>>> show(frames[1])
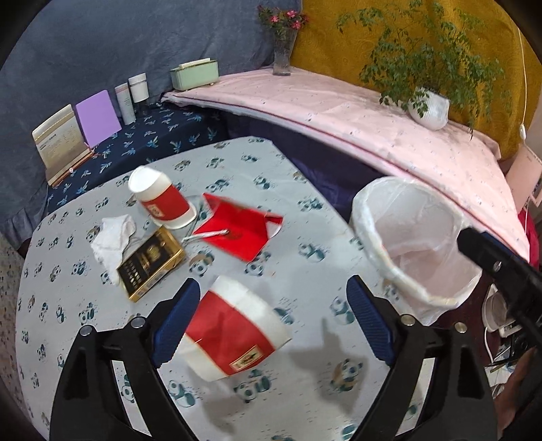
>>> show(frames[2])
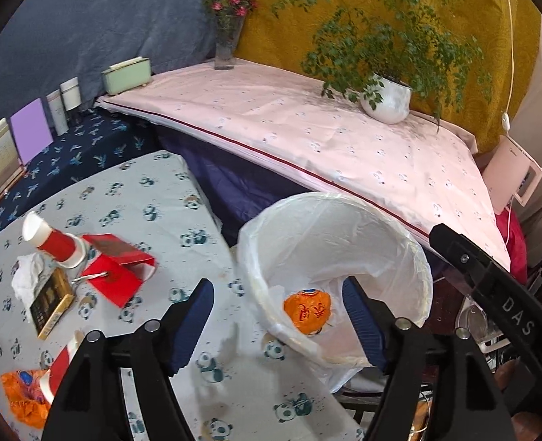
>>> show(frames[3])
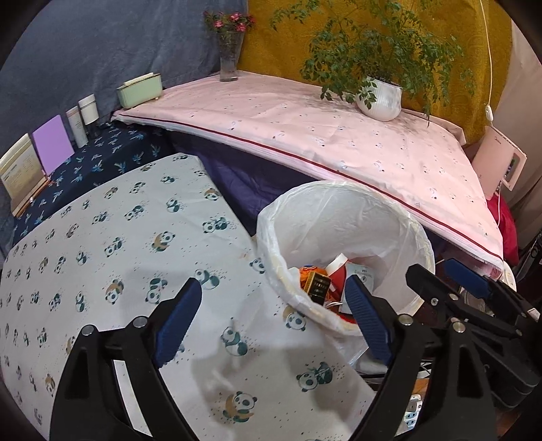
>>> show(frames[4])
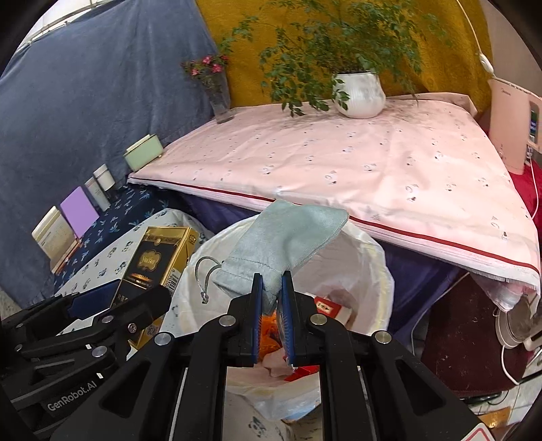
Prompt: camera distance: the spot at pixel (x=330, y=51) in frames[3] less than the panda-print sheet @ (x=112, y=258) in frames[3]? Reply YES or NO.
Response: NO

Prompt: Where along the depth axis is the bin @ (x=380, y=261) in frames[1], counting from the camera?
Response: 22.8 cm

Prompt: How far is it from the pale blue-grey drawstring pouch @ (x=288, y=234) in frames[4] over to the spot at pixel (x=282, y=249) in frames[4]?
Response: 1.2 cm

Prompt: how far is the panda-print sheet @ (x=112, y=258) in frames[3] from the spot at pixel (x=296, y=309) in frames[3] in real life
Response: 26.4 cm

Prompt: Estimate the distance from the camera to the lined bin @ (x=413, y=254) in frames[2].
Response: 27.9 cm

